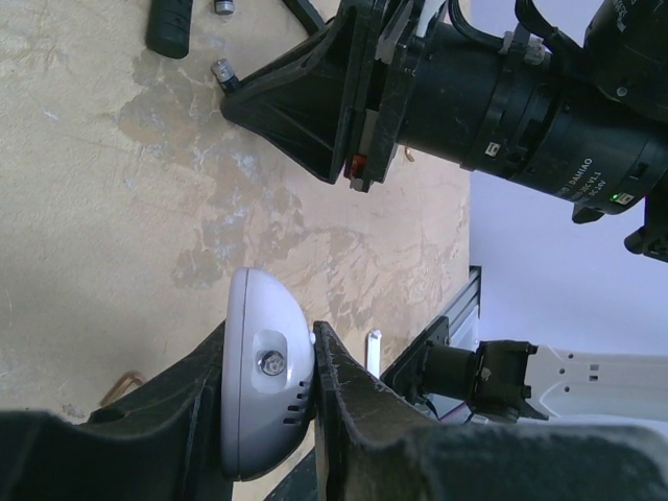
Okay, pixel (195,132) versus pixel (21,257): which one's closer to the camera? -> Pixel (21,257).
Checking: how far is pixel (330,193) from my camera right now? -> Approx. 371 millimeters.
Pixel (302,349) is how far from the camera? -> Approx. 95 millimeters.
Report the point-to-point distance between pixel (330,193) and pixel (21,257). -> Approx. 240 millimeters.
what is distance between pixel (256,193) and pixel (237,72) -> Approx. 75 millimeters.
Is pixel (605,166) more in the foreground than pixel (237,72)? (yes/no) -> Yes.
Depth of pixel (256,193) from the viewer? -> Approx. 291 millimeters.
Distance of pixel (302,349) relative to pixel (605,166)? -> Approx. 161 millimeters.
